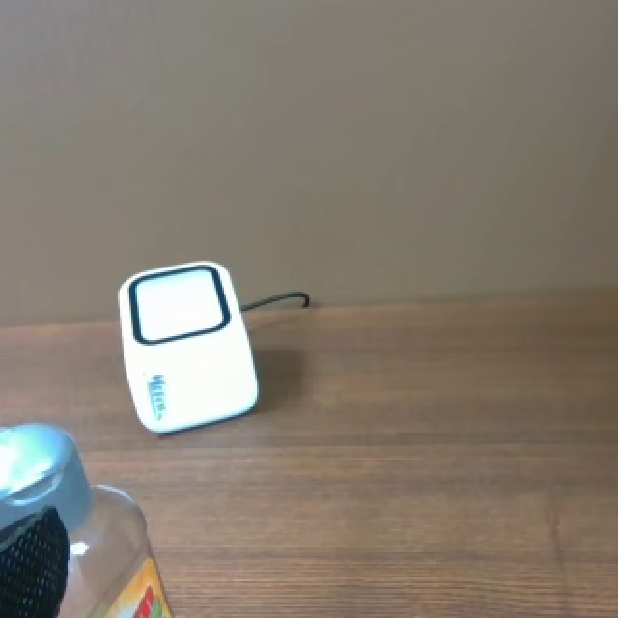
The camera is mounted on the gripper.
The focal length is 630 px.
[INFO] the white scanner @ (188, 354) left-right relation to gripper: Left
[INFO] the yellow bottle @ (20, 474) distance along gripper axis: 6.2 cm
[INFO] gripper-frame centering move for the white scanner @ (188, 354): Left: 13.1 cm, down: 14.1 cm
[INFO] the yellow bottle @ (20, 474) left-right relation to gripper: Left
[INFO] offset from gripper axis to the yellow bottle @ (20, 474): Left: 9.4 cm, down: 3.7 cm
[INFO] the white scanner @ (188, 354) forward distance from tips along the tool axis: 32.5 cm
